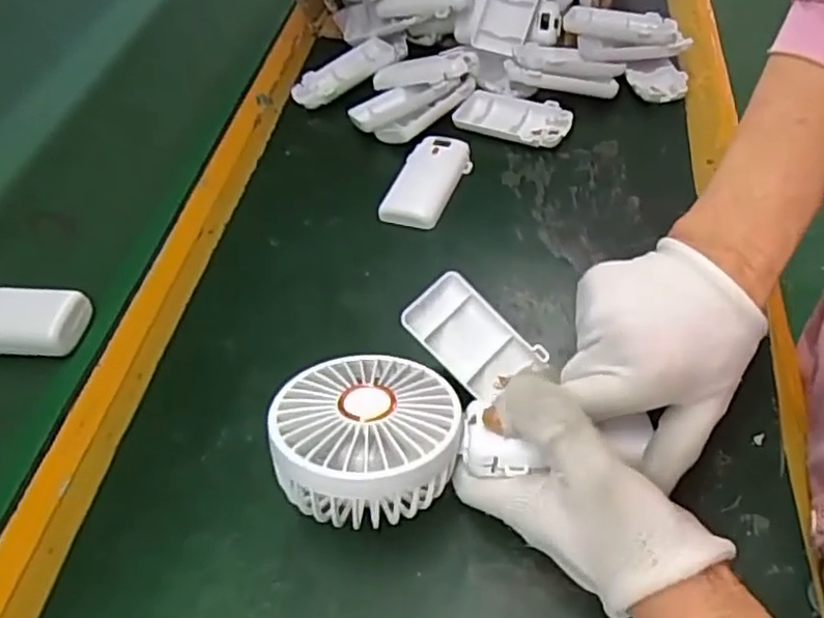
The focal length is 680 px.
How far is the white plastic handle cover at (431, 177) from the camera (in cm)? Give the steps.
Endpoints: (456, 138), (400, 226)
Physical size ~ 8.0 cm
Size in pixels = sqrt((456 - 400)**2 + (226 - 138)**2) = 104 px
Distance = focal length * physical size / size in pixels = 680 * 8.0 / 104 = 52.3 cm
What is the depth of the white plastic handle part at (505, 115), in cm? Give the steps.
Endpoints: (456, 110), (571, 129)
Physical size ~ 9.8 cm
Size in pixels = sqrt((571 - 456)**2 + (129 - 110)**2) = 117 px
Distance = focal length * physical size / size in pixels = 680 * 9.8 / 117 = 57.0 cm
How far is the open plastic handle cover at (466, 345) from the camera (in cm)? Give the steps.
Endpoints: (447, 271), (543, 367)
Physical size ~ 7.8 cm
Size in pixels = sqrt((543 - 447)**2 + (367 - 271)**2) = 136 px
Distance = focal length * physical size / size in pixels = 680 * 7.8 / 136 = 39.0 cm
